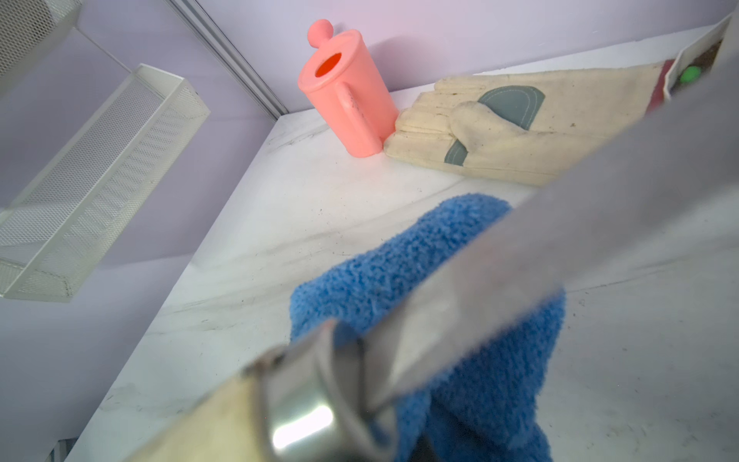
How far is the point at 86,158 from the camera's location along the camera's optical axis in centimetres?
40.6

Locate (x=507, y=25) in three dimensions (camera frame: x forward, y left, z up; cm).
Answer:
(30.9, -17.2, 22.4)

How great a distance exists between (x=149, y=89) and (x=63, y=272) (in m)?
0.295

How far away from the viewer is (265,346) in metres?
0.311

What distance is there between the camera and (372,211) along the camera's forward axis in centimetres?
32.3

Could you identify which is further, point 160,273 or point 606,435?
point 160,273

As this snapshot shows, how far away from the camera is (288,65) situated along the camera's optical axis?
1.740 feet

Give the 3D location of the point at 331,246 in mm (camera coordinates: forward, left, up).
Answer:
(333, 43, -24)

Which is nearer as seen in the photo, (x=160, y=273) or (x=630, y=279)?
(x=630, y=279)

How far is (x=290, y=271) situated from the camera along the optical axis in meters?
0.351

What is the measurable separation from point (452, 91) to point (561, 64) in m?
0.114

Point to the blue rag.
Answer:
(440, 260)

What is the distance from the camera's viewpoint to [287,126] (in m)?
0.585

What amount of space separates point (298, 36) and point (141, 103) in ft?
0.940

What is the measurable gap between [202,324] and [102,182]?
0.222 metres

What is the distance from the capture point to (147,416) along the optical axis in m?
0.360

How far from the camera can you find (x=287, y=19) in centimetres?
43.8

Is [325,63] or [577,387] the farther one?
[325,63]
